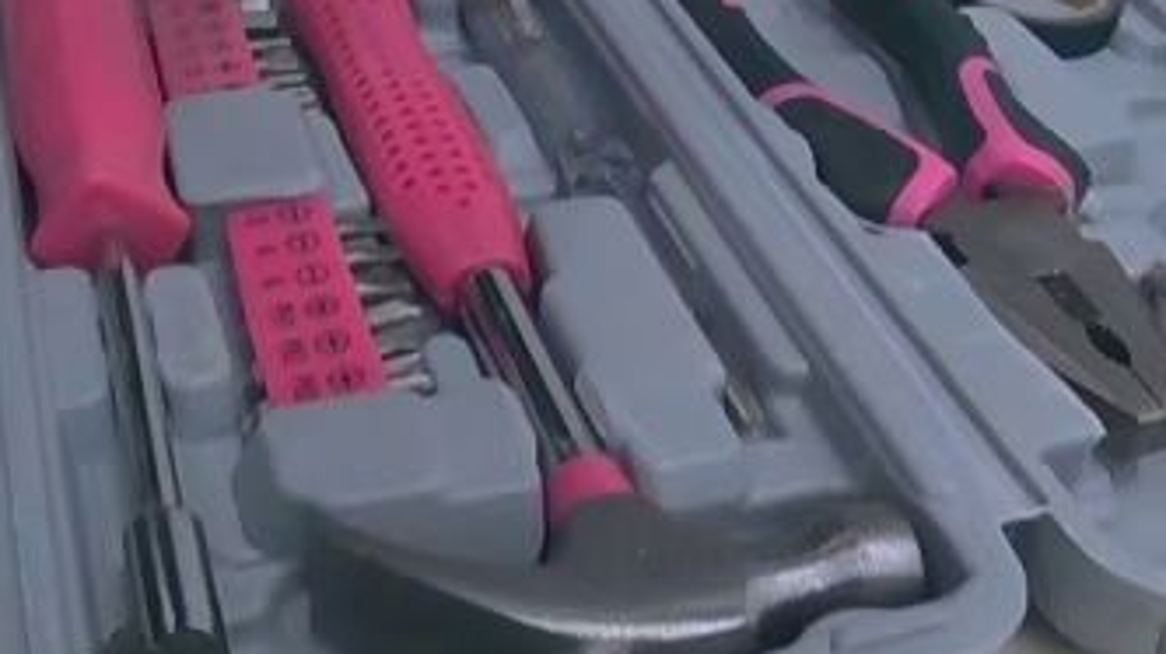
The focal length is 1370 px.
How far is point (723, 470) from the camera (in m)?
0.18
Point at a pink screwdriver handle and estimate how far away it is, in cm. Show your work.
Pixel: (71, 47)
Edge pixels: (13, 105), (155, 83)
Size in pixels = √((155 − 13)² + (105 − 83)²) = 144 px
Physical size ≈ 2.2 cm
Distance from the camera = focal length × physical size ÷ size in pixels = 1370 × 2.2 ÷ 144 = 20.9 cm
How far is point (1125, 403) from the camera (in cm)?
19.9
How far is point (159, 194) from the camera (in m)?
0.20
